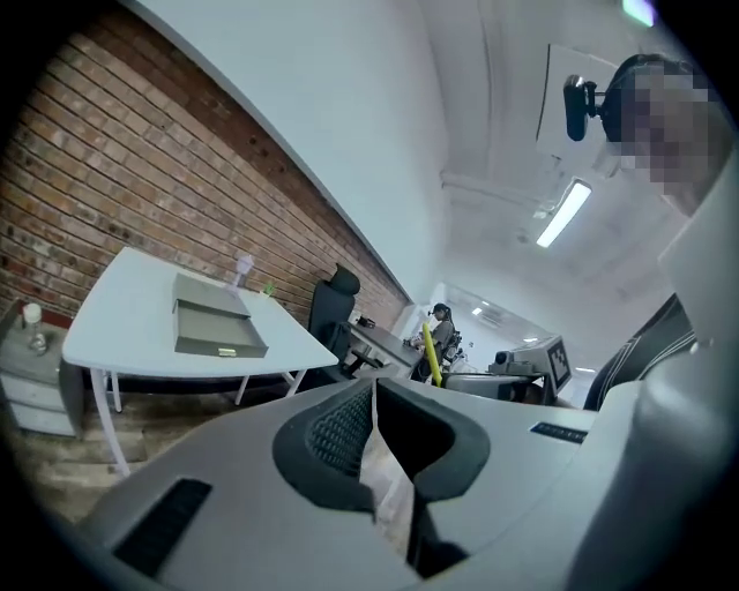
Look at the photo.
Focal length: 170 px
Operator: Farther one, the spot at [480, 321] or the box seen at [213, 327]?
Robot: The spot at [480, 321]
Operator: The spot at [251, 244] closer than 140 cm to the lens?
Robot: Yes
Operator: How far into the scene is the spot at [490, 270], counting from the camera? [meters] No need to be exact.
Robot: About 2.99 m
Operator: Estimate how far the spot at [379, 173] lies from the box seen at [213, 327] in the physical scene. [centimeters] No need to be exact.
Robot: About 121 cm
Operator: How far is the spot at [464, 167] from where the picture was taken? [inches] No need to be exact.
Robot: About 71 in
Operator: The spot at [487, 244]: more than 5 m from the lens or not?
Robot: No
